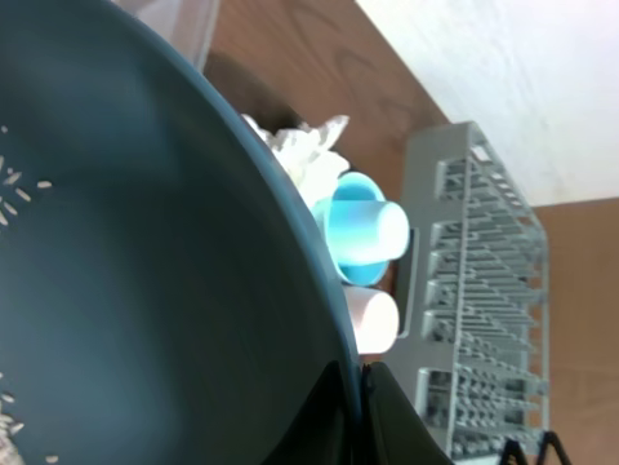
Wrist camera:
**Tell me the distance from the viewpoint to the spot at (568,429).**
The camera is 0.874 m from the spot at (568,429).

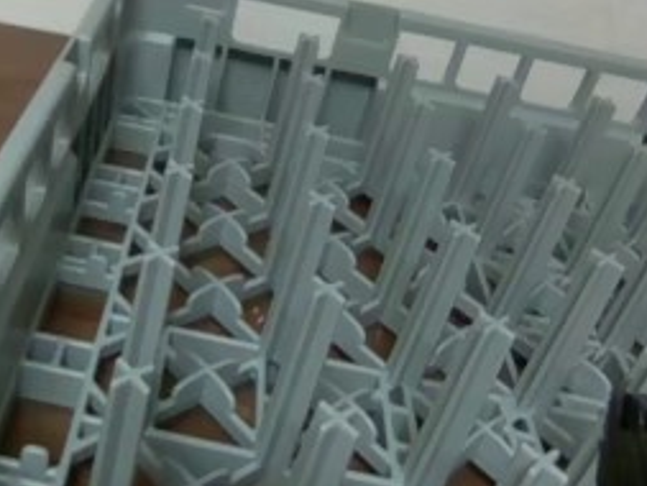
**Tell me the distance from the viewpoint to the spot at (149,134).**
The camera is 0.442 m from the spot at (149,134).

